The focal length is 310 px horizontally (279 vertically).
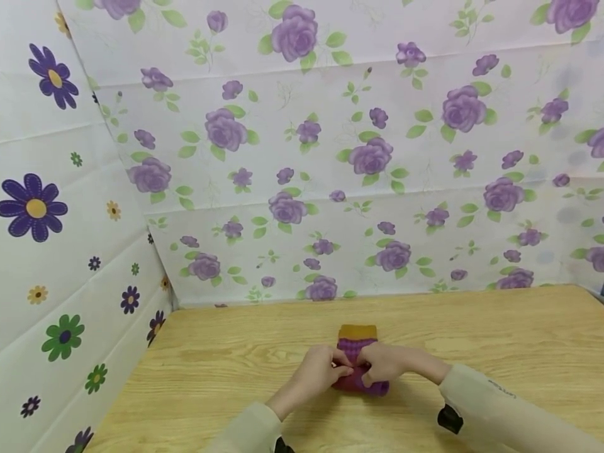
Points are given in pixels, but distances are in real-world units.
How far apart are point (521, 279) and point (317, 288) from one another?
48.5 cm

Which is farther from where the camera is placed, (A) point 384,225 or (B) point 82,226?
(A) point 384,225

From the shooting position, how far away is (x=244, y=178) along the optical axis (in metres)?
0.65

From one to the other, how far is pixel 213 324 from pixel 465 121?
0.74 metres

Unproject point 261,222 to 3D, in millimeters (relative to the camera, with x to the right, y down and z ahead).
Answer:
(-93, -9, 701)

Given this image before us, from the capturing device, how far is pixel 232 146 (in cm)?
62.4

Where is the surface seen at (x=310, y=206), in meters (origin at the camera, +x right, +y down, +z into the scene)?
(0.020, -0.048, 0.681)

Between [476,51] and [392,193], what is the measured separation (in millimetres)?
306

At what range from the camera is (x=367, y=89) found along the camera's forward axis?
566 millimetres

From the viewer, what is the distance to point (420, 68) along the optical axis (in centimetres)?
54.8

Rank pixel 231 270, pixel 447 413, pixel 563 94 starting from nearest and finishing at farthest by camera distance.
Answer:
pixel 447 413
pixel 563 94
pixel 231 270

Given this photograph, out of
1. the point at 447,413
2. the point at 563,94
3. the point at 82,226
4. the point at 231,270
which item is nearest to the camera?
the point at 447,413

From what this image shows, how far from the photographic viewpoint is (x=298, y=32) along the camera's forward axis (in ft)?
1.73

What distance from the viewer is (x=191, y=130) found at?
0.60 meters

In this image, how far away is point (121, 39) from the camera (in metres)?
0.53

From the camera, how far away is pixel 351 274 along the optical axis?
750mm

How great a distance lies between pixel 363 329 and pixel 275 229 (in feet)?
1.00

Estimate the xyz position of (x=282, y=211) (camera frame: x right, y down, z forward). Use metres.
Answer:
(-0.043, -0.036, 0.688)

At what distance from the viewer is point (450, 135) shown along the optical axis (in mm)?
600

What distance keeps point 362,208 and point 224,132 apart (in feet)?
1.10

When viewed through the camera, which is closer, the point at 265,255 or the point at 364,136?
the point at 364,136

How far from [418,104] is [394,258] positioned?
0.37 m
